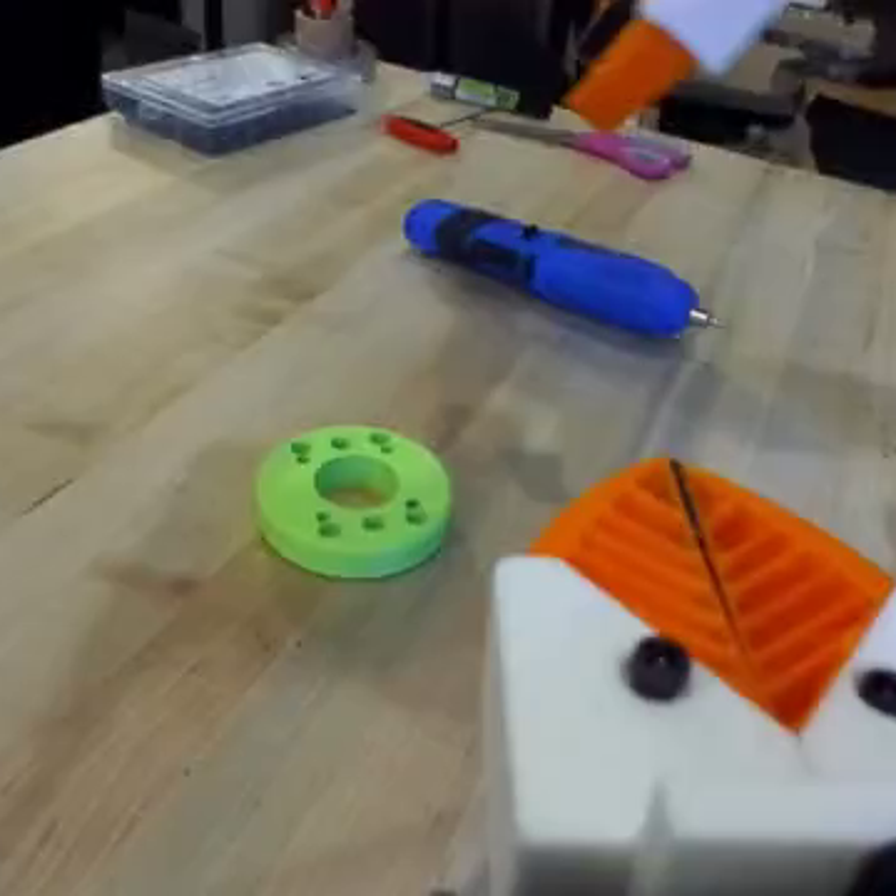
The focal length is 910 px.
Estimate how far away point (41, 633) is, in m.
0.35
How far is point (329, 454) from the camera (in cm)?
42.4
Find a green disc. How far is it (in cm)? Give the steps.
Pixel: (352, 484)
Edges: (257, 502), (449, 502)
Size in the image = 449 - 257 = 192 px
True size ≈ 8.4 cm
Distance from the camera = focal length * true size / size in the image = 910 * 8.4 / 192 = 39.8 cm
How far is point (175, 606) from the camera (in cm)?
36.6
